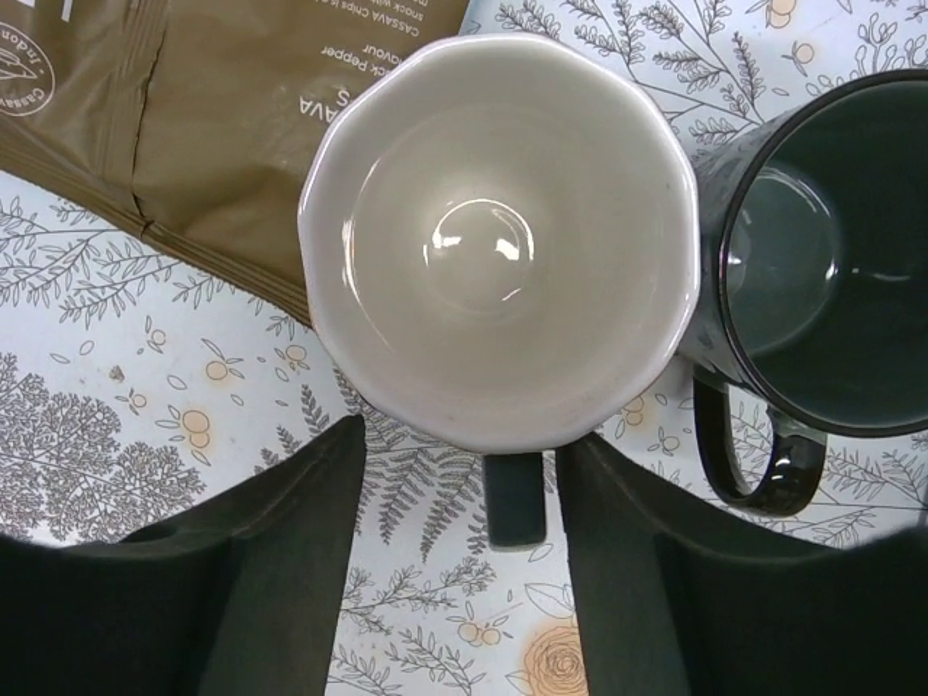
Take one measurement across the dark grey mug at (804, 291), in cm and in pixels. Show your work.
True span ≈ 10.7 cm
Edge pixels: (804, 106), (804, 506)
Span in the image = 506 - 106 = 400 px
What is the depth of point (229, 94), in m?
0.182
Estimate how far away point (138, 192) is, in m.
0.191
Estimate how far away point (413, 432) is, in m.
0.237
